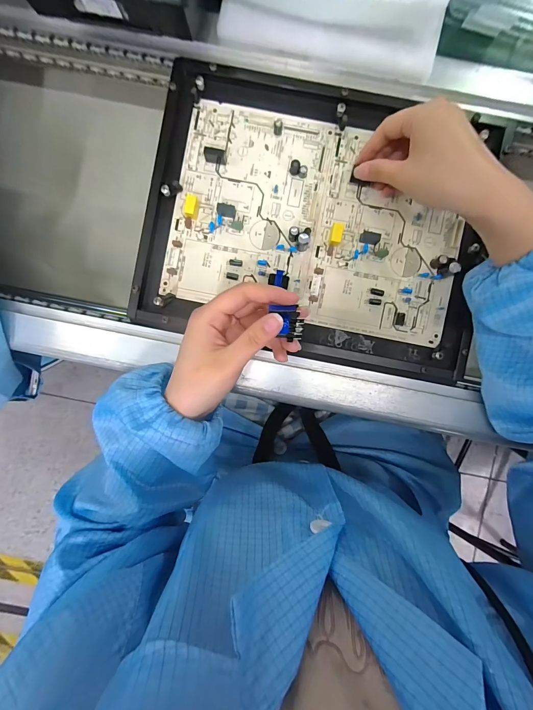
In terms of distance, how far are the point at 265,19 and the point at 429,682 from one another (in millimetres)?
494

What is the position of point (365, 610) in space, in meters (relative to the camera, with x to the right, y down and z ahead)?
(0.055, 0.143, 0.179)

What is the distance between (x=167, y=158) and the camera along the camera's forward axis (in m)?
0.32

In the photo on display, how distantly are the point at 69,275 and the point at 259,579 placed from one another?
16.88 inches

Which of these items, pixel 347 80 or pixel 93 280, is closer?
pixel 347 80

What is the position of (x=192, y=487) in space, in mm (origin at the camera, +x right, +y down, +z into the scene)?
(-73, 132, 319)

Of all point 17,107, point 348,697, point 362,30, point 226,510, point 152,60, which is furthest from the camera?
point 17,107

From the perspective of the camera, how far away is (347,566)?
202 millimetres

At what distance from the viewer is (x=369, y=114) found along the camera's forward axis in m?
0.31

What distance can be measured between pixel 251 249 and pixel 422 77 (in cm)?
22.6

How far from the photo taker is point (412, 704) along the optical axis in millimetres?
144

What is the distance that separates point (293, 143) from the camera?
32.3 centimetres

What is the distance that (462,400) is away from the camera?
317 mm

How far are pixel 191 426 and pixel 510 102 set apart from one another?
42.8 cm

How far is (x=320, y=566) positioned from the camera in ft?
0.65

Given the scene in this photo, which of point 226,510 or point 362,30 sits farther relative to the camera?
point 362,30

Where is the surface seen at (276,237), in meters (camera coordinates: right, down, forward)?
(0.010, -0.119, 0.326)

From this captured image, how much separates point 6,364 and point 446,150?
1.446ft

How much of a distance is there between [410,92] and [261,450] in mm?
444

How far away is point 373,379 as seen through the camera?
322mm

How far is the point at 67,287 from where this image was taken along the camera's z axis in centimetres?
43.4

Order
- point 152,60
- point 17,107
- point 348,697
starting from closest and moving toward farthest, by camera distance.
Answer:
point 348,697
point 152,60
point 17,107

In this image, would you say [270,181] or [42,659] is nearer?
[42,659]
